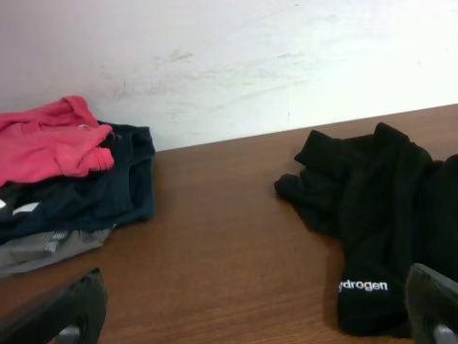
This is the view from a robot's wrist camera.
If you guide a person facing the camera toward the fabric near (412, 209) by clock directions, with 12 straight ahead, is it closer to 9 o'clock or 3 o'clock? 9 o'clock.
Which direction, right or left, would a camera pan that heads toward the fabric near (412, 209)? Right.
